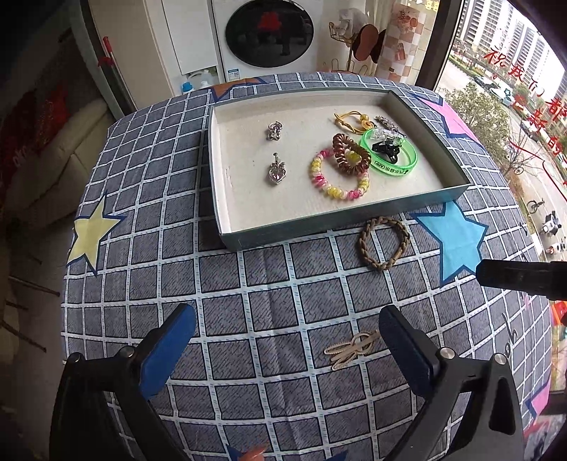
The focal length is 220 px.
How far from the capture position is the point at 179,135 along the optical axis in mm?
273

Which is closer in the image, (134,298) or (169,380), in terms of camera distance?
(169,380)

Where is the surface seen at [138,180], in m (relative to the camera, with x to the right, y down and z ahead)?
(-0.201, -0.085, 0.240)

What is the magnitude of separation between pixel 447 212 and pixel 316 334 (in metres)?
0.210

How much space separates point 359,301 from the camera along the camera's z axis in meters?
0.177

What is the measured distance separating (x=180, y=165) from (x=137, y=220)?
0.090m

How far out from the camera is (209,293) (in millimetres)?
182

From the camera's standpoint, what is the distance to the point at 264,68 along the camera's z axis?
1.019 meters

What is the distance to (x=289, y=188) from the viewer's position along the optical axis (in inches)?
8.69

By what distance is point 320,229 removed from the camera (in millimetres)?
199

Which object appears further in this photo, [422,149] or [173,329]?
[422,149]

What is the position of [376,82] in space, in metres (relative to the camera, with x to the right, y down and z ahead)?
(0.189, -0.333, 0.338)

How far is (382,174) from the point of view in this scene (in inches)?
9.00

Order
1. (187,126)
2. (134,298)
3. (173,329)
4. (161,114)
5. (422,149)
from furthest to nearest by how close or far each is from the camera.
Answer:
(161,114) > (187,126) > (422,149) > (134,298) > (173,329)

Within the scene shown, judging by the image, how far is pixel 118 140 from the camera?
286 mm

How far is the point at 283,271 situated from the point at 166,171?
0.662ft

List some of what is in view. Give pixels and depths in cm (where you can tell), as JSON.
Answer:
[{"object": "brown coil tie", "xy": [350, 156]}, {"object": "gold hair clip", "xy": [350, 349], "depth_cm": 15.8}, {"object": "washing machine", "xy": [269, 35]}, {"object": "shallow tray", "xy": [319, 227], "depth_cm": 19.2}, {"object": "green bangle", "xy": [390, 159]}, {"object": "yellow star", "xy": [94, 230]}]

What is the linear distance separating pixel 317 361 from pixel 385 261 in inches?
4.30
